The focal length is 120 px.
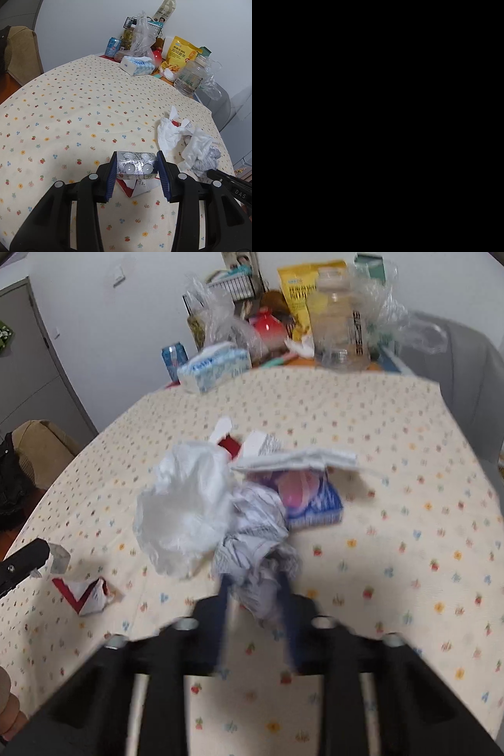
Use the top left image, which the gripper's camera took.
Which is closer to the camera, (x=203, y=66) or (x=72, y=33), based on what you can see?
(x=203, y=66)

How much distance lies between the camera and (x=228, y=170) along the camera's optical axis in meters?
0.253

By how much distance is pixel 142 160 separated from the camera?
117 millimetres

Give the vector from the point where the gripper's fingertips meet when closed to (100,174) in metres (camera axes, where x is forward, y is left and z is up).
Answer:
(-0.046, 0.032, -0.004)

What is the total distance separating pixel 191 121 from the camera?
36.1 centimetres

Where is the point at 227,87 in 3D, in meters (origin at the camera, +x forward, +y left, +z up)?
(0.810, -0.992, 0.379)

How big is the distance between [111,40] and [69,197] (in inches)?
25.90

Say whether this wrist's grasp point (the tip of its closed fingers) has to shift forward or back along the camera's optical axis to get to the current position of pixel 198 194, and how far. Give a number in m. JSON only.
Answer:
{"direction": "back", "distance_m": 0.073}

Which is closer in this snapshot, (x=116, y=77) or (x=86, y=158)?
(x=86, y=158)

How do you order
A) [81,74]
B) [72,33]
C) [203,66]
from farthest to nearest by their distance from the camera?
[72,33] > [203,66] > [81,74]

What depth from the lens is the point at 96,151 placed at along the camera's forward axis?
0.181m

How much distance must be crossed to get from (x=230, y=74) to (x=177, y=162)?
1.156 m

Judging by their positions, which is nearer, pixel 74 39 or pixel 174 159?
pixel 174 159

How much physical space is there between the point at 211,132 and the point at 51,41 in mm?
1596

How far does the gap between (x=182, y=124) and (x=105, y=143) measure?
21.0cm

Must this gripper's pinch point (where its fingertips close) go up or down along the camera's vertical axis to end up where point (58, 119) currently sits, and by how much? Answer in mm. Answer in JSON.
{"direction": "up", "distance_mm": 44}

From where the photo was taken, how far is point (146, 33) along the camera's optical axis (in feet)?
1.662

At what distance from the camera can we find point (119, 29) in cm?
75.4

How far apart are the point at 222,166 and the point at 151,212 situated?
0.285 metres

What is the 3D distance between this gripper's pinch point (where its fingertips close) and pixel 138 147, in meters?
0.086

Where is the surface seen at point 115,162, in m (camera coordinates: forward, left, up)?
(0.106, 0.010, -0.033)

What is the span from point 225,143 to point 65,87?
58.47 inches

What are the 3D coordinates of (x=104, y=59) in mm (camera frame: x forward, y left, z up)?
(507, 109, 321)

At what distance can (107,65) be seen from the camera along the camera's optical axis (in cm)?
45.9

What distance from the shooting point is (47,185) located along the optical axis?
0.380 feet

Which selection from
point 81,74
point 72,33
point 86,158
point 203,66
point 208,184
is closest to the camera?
point 208,184

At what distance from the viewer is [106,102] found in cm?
27.3
